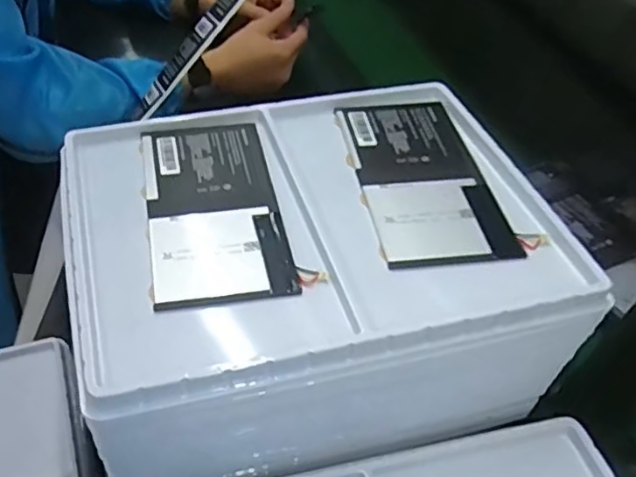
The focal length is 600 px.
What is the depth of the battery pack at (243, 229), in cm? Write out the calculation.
Opposite edges: (232, 125), (232, 302)
Physical size ≈ 12.5 cm
Size in the image = 302 - 125 = 177 px
Distance from the camera = focal length · physical size / size in the image = 600 · 12.5 / 177 = 42.4 cm
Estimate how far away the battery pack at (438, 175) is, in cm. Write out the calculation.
Opposite edges: (335, 109), (539, 245)
Physical size ≈ 18.2 cm
Size in the image = √((539 - 335)² + (245 - 109)²) = 245 px
Distance from the camera = focal length · physical size / size in the image = 600 · 18.2 / 245 = 44.6 cm
